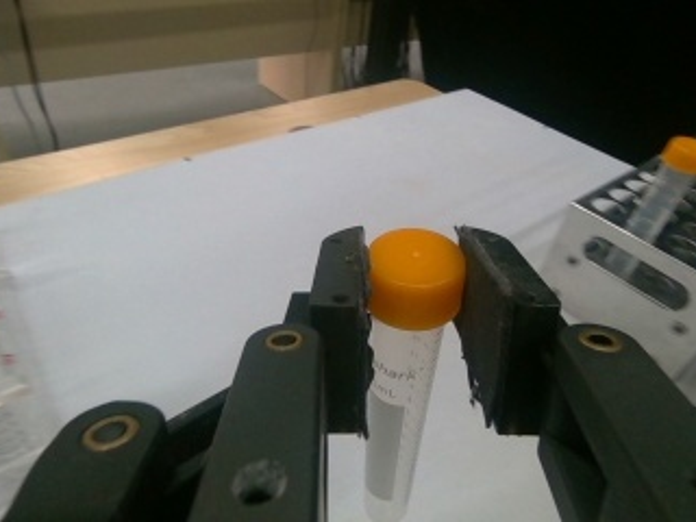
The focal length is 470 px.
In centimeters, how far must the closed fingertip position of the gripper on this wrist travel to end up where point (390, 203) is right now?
29.2

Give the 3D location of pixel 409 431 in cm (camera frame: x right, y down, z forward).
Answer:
(1.5, 4.2, 11.6)

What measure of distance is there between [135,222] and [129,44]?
1278 millimetres

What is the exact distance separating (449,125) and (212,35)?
1233 millimetres

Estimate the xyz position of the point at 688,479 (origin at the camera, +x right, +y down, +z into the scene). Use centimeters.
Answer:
(3.5, 2.2, 4.7)

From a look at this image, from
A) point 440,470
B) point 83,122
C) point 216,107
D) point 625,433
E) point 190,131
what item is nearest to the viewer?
point 625,433

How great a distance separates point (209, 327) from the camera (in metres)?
0.278

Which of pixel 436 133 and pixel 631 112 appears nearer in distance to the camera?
pixel 436 133

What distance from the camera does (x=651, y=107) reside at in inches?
37.11

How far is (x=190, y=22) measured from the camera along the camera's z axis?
143.7 cm

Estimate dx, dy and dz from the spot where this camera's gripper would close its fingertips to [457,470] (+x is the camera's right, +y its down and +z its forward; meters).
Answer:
(0.040, 0.100, 0.115)

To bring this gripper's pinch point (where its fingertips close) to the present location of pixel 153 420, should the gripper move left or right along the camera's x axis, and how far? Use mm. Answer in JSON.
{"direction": "left", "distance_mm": 38}

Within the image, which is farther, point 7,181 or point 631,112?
point 631,112

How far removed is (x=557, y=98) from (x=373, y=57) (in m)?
0.638

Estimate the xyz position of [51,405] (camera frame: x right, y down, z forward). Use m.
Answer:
(-0.143, 0.070, 0.231)

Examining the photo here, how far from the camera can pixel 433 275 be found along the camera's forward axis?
3.59 inches

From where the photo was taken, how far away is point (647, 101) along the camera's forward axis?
0.944 meters

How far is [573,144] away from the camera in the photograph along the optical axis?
1.738 ft

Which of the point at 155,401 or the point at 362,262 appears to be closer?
the point at 362,262

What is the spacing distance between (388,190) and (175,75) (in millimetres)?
2221

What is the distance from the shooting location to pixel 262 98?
2.176 meters

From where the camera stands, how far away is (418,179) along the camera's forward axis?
1.424 feet

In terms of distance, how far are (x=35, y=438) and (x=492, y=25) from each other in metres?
1.346

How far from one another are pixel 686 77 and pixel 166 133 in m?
0.934

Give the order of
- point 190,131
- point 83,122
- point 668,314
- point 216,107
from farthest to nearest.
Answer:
1. point 216,107
2. point 83,122
3. point 190,131
4. point 668,314

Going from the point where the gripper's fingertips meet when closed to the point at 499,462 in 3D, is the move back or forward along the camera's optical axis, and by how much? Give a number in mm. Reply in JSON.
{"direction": "forward", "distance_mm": 120}

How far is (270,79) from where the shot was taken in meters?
2.215
